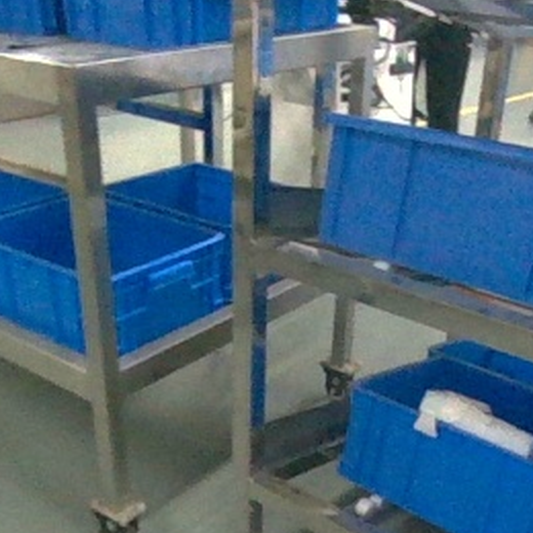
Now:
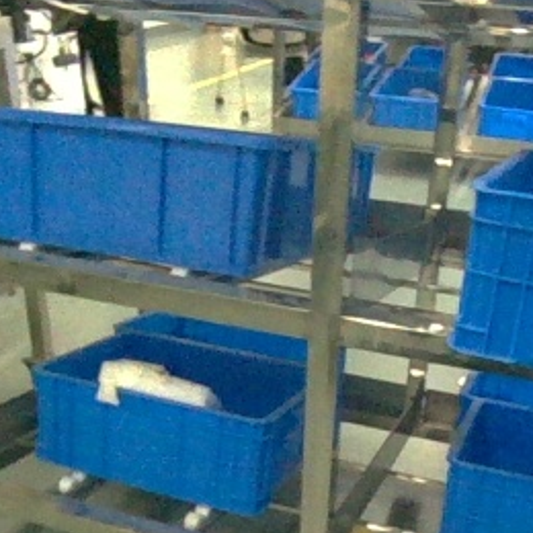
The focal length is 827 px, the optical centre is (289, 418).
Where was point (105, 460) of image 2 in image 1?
[409, 490]
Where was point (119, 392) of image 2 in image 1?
[439, 425]
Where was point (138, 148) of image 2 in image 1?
[527, 179]
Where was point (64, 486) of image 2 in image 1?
[362, 508]
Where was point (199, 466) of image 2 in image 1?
[511, 518]
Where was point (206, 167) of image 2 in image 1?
out of view
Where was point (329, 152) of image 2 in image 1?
out of view
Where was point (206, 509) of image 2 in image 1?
out of view
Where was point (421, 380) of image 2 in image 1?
out of view
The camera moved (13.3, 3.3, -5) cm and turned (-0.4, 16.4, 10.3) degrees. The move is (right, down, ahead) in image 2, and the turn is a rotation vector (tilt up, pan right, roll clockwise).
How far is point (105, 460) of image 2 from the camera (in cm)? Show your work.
In image 1: (409, 490)
Lens distortion: small
Without the rotation = (409, 490) rotated by (0.4, -16.4, -10.3) degrees = (182, 483)
Disparity in x = 182 - 105 = 77 px
Pixels from centre = 182 - 289 = -107 px
Depth = (focal length * move right - pixels from centre * move ahead) / disparity = (827 * 13.3 - (-107) * (-5)) / 77 = (10999.1 - 535) / 77 = 10464.1 / 77 = 135.9 cm
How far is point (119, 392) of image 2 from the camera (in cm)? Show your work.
In image 1: (439, 425)
Lens distortion: small
Without the rotation = (439, 425) rotated by (0.4, -16.4, -10.3) degrees = (200, 414)
Disparity in x = 200 - 119 = 81 px
Pixels from centre = 200 - 289 = -89 px
Depth = (focal length * move right - pixels from centre * move ahead) / disparity = (827 * 13.3 - (-89) * (-5)) / 81 = (10999.1 - 445) / 81 = 10554.1 / 81 = 130.3 cm
